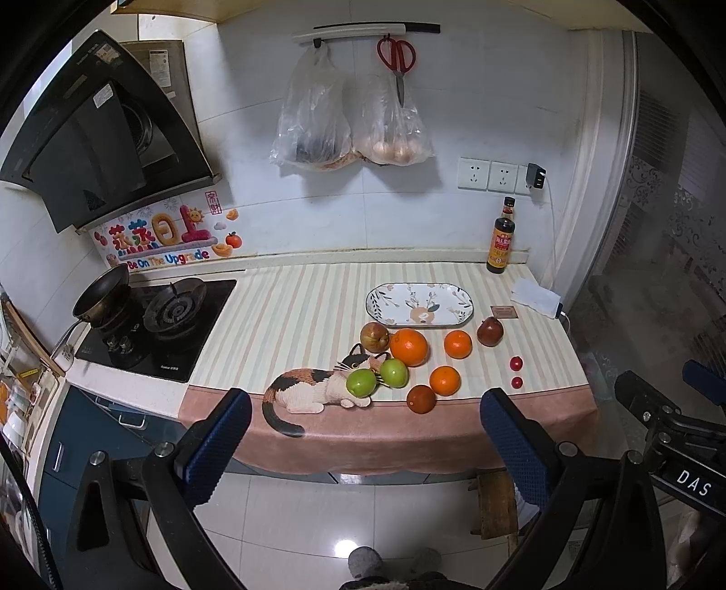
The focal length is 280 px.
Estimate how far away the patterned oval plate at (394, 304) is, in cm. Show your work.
True size ≈ 28.0 cm
Edges: (365, 304), (472, 304)
Size in the image = 472 - 365 = 107 px
Depth = focal length * true size / size in the image = 280 * 28.0 / 107 = 73.3 cm
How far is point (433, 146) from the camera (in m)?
0.62
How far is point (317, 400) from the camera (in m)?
0.55
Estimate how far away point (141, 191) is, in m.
0.59
